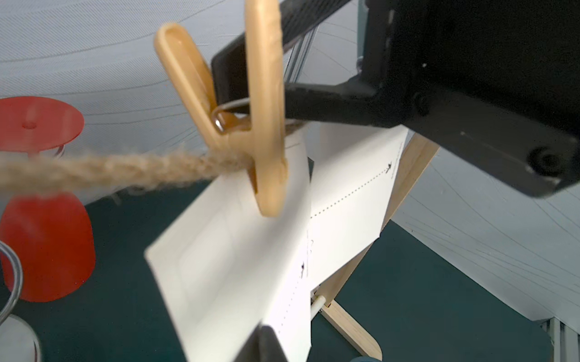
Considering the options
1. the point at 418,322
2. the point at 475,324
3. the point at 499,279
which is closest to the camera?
the point at 418,322

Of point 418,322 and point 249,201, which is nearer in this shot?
point 249,201

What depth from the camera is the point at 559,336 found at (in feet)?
2.233

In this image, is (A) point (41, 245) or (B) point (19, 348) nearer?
(A) point (41, 245)

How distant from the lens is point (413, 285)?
0.640 m

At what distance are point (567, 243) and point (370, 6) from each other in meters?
0.737

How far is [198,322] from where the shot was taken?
0.217 ft

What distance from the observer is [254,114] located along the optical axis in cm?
7.9

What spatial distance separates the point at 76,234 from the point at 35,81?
19.5 centimetres

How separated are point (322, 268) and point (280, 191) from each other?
0.111 metres

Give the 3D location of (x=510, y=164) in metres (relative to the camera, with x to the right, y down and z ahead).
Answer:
(0.064, -0.005, 0.105)

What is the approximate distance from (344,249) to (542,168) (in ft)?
0.379

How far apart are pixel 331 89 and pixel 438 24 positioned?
0.042 meters

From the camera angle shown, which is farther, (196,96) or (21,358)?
(21,358)

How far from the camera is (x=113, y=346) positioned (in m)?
0.369

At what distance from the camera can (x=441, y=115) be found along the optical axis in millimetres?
120

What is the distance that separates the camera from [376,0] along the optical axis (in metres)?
0.108

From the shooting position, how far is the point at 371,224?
0.214 m

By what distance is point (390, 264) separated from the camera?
0.657m

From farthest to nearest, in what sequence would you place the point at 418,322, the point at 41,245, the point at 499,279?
1. the point at 499,279
2. the point at 418,322
3. the point at 41,245

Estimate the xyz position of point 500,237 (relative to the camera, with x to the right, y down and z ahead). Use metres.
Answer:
(0.417, 0.106, 0.714)

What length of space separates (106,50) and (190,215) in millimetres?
413

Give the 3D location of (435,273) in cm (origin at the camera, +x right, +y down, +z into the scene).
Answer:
(28.2, 17.4, 68.4)
